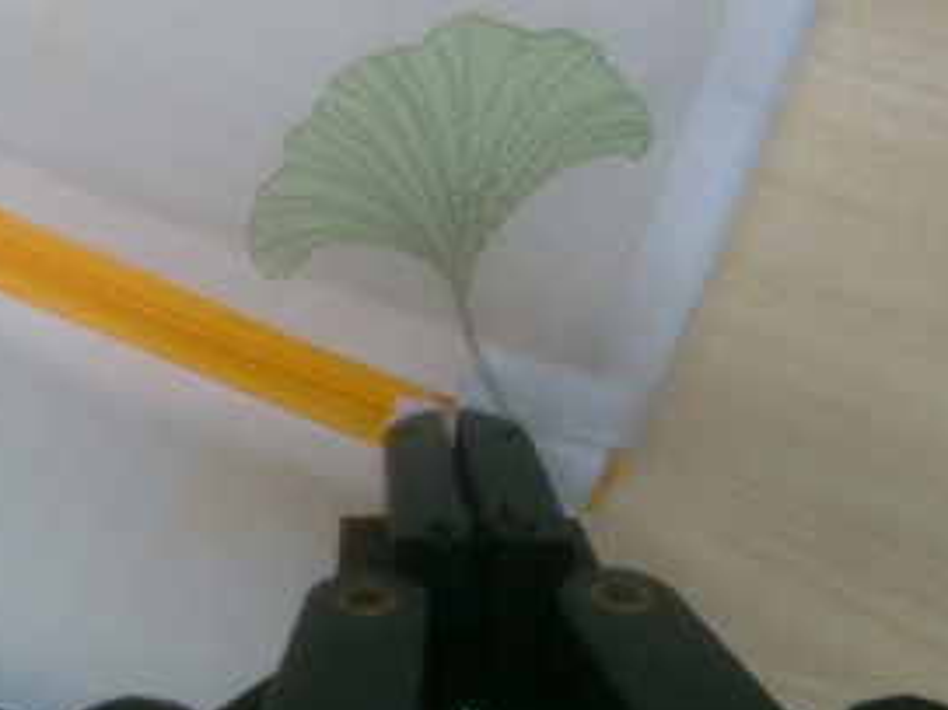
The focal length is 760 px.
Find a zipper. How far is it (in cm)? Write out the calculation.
Pixel: (85, 288)
Edges: (18, 295), (45, 230)
Apparent span = √((45 − 18)² + (295 − 230)²) = 70 px
True span ≈ 1.2 cm
Depth = focal length × true span ÷ apparent span = 760 × 1.2 ÷ 70 = 13.0 cm
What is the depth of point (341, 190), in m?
0.11
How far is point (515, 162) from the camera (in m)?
0.10
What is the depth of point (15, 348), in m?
0.13
